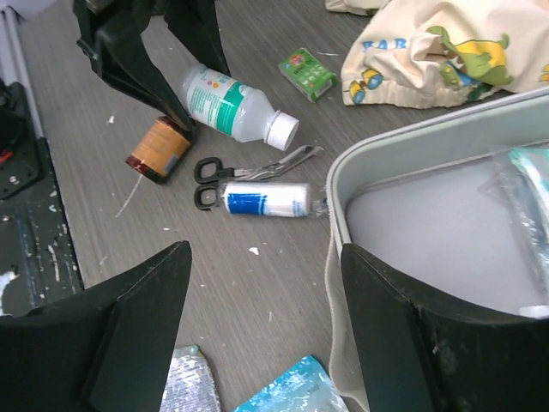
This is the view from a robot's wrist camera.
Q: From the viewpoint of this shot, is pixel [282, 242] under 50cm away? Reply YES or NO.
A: YES
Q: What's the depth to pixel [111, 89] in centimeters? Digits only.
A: 47.0
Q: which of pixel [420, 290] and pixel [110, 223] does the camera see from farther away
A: pixel [110, 223]
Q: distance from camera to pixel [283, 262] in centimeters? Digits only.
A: 32.4
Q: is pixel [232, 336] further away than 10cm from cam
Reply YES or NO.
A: YES
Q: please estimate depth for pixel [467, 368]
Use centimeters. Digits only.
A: 5.8
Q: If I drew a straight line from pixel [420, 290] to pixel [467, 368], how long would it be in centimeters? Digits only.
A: 3.4
